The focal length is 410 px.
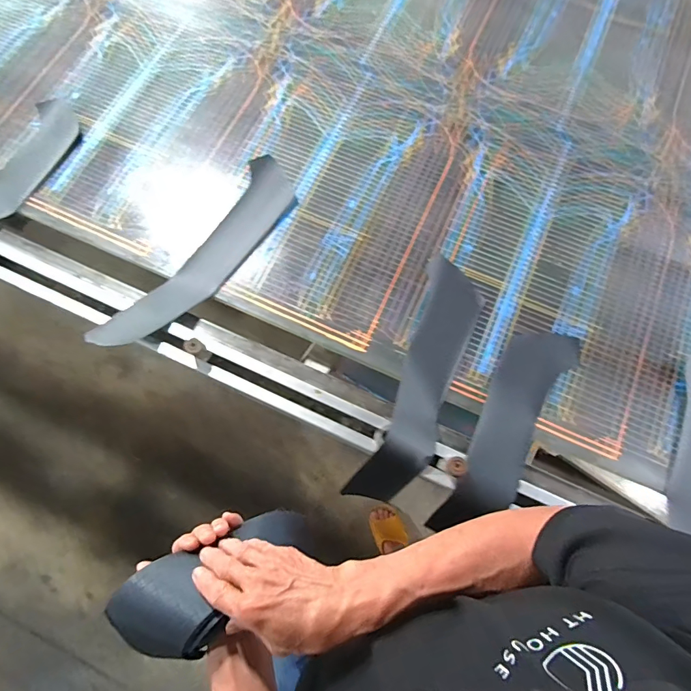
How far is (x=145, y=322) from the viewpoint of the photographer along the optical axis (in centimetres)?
58.7

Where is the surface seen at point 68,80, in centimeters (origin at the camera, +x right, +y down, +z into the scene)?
(-49.5, -47.0, 73.8)

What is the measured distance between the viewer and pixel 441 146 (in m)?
0.741

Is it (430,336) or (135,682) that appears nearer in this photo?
(430,336)

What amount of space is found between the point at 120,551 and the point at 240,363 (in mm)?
988

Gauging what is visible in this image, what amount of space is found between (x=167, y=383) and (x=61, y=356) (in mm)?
370

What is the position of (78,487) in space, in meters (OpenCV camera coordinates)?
(-0.795, 0.424, 1.181)

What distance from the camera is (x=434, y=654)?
26.2 cm

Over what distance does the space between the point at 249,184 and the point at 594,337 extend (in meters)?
0.599

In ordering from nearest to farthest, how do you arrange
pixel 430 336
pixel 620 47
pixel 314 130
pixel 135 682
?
pixel 430 336, pixel 314 130, pixel 620 47, pixel 135 682

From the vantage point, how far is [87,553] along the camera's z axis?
45.36 inches

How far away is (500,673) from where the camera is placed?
0.722 ft

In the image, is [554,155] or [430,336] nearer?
[430,336]

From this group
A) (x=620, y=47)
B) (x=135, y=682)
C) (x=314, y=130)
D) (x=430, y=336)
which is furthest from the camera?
(x=135, y=682)

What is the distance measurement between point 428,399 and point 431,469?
96 millimetres

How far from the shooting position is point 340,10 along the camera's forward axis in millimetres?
828

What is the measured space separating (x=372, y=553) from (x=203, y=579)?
0.895 metres

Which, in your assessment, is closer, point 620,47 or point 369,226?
point 369,226

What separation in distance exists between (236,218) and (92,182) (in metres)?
0.249

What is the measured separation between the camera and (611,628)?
21.9 cm

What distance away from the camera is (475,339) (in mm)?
634

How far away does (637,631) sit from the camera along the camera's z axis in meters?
0.211

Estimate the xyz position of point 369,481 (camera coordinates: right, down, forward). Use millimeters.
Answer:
(31, 180, 540)
